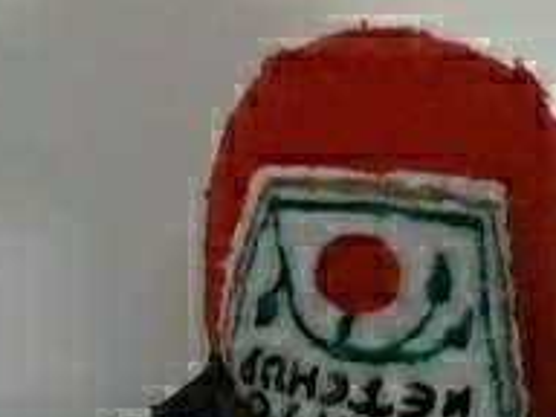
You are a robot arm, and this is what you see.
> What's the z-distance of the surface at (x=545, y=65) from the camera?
0.218 meters
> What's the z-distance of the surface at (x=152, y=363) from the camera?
0.201 meters
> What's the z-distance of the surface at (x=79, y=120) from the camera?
0.210 meters
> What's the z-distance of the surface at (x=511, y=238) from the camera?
0.151 meters
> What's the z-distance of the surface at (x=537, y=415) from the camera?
0.153 meters
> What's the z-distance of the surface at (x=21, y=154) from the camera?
0.208 meters
